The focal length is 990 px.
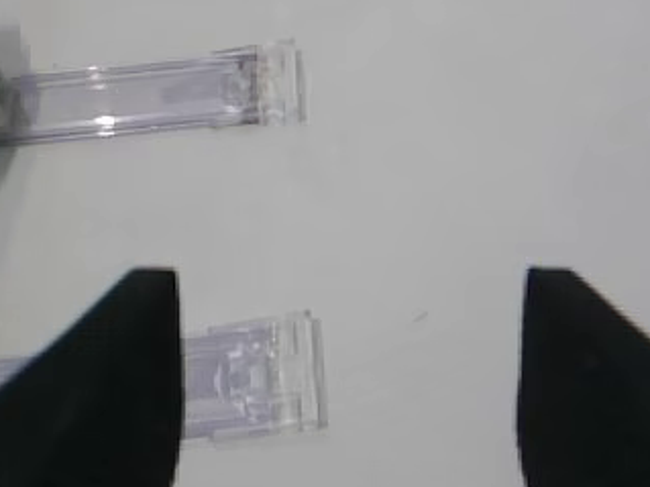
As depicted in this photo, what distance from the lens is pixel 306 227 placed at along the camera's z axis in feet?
1.216

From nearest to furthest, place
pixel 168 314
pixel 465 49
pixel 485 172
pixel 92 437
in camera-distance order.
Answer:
pixel 92 437, pixel 168 314, pixel 485 172, pixel 465 49

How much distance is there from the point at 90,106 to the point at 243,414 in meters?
0.149

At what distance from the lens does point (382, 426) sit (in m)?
0.331

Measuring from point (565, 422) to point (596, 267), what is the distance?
0.260 m

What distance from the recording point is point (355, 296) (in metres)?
0.355

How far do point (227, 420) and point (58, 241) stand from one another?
0.098 meters

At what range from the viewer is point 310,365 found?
0.344 m

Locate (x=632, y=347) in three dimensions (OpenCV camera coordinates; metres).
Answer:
(0.030, 0.010, 0.098)

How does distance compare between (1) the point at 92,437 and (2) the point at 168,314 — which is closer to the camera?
(1) the point at 92,437

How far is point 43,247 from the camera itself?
1.232 ft

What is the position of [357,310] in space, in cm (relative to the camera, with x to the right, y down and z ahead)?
(1.1, 2.3, 35.2)

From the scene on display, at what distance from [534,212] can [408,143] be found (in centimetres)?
5.6

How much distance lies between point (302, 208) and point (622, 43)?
5.94 inches

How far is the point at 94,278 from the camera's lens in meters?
0.367

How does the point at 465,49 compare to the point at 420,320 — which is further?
the point at 465,49

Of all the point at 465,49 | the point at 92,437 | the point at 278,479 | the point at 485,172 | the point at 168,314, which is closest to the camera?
the point at 92,437

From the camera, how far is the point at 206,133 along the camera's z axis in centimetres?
39.7

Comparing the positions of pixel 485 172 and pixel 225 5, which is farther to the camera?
pixel 225 5

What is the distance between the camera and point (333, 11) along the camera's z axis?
42.4cm

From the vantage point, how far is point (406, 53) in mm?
409

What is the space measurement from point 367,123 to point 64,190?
121 mm

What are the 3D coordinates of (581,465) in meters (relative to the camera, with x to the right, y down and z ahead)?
(0.025, 0.021, 0.100)
